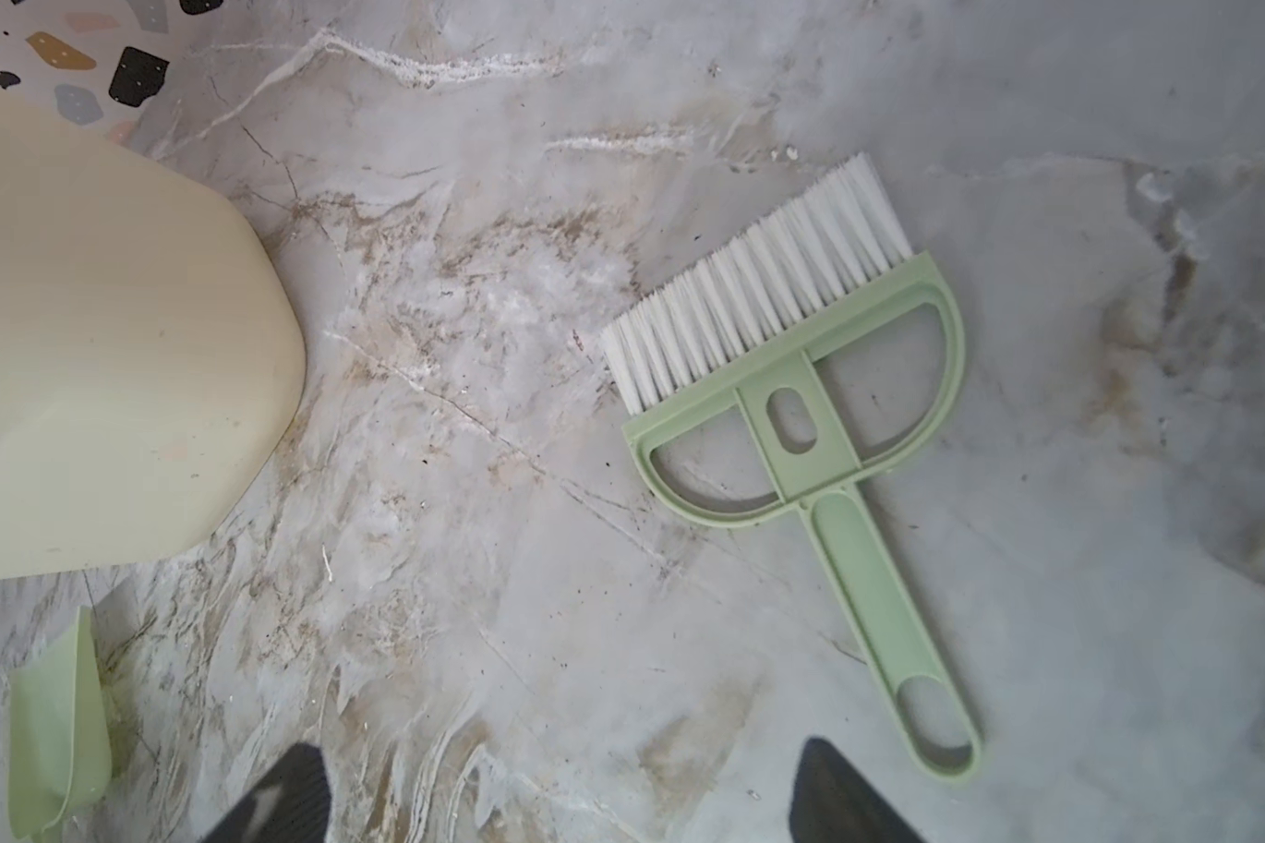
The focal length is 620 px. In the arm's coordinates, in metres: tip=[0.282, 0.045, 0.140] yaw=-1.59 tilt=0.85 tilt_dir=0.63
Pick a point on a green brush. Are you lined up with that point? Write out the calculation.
Green brush: at (821, 272)
Spot straight below the gripper: (778, 648)
Error right in the image ≈ 0.022 m
Error up in the image ≈ 0.111 m
Image right, in the arm's axes = (cos(yaw), sin(yaw)) = (cos(-1.59), sin(-1.59)) = (-0.019, -1.000)
Image up, in the arm's axes = (-sin(yaw), cos(yaw)) = (1.000, -0.019)
Move = error right * image right + error up * image up = 0.022 * (-0.019, -1.000) + 0.111 * (1.000, -0.019) = (0.111, -0.024) m
Target = tip + move = (0.282, 0.045) + (0.111, -0.024) = (0.393, 0.021) m
Distance to move = sqrt(0.111^2 + (-0.024)^2) = 0.114 m
Lined up (within 0.02 m)? 0.114 >= 0.02, so no
